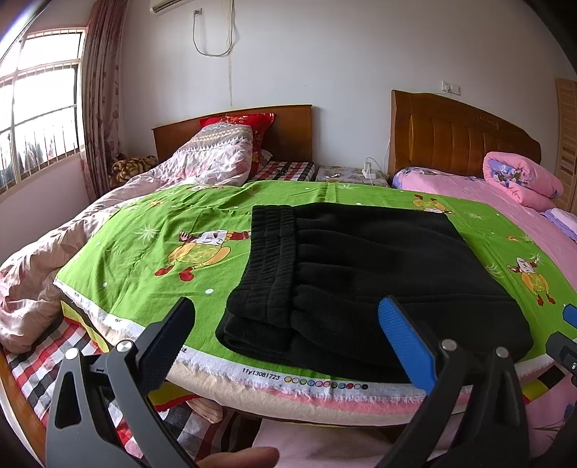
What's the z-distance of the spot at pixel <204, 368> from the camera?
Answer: 16 cm.
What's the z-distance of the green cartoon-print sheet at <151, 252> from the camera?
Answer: 34 cm.
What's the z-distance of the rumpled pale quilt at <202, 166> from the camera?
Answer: 124 cm.
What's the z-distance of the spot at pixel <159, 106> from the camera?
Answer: 158 cm.
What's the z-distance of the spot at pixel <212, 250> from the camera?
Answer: 33 cm.
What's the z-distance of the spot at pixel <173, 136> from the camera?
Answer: 170 cm.
